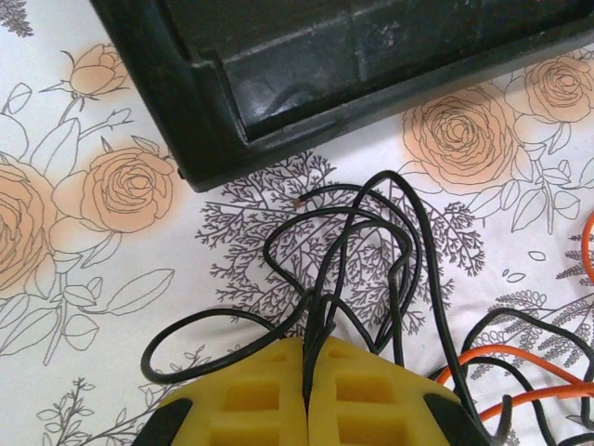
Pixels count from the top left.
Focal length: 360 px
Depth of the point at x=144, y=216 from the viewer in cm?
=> 10.6
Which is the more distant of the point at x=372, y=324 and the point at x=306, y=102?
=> point at x=372, y=324
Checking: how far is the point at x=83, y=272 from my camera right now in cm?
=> 10.1
